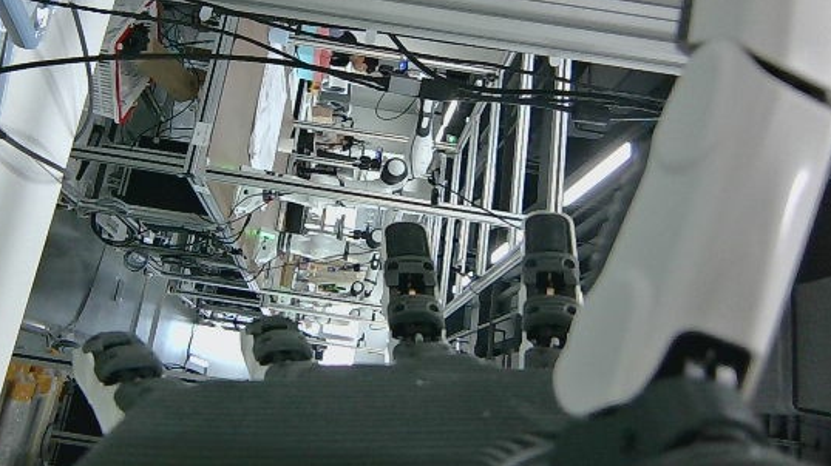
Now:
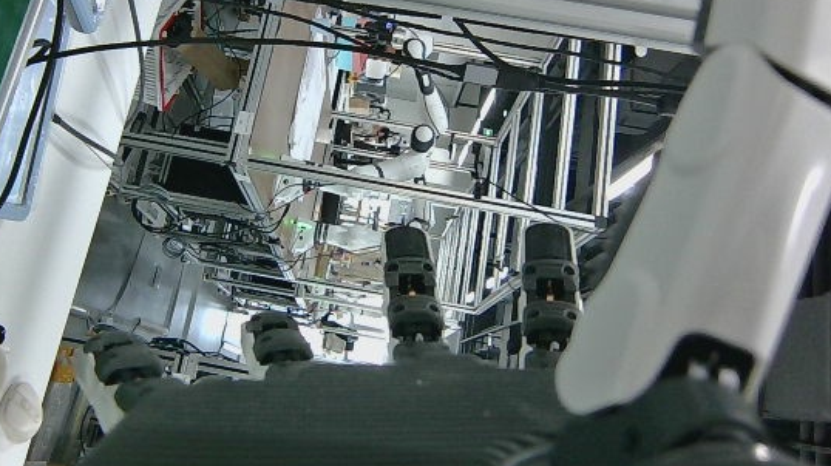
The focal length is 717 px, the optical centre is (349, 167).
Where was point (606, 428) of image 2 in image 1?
on the gripper
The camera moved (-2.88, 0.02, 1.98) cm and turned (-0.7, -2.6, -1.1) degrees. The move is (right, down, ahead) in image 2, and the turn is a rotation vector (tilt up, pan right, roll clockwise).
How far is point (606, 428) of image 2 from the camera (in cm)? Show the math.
Same point in image 1: it moves with the camera, so can't triangulate
Depth by eye ≈ 9.4 cm
